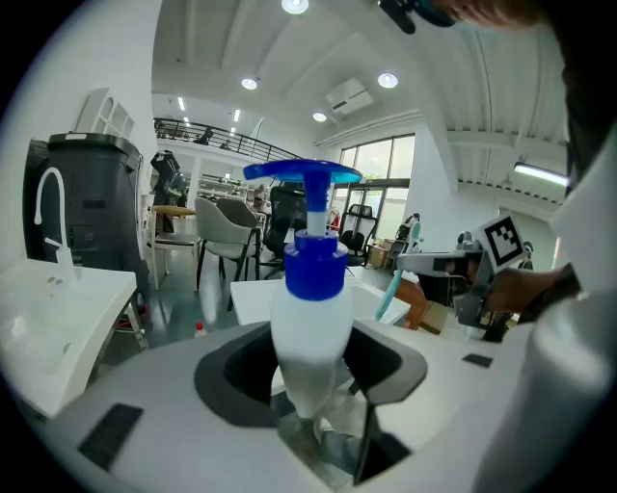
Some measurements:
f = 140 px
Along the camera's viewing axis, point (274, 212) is 1.39 meters out.
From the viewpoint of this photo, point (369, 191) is 4.91 meters away.
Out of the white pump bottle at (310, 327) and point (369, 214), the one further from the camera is point (369, 214).
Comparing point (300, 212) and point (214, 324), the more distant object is point (300, 212).
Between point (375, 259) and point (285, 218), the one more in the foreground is point (285, 218).
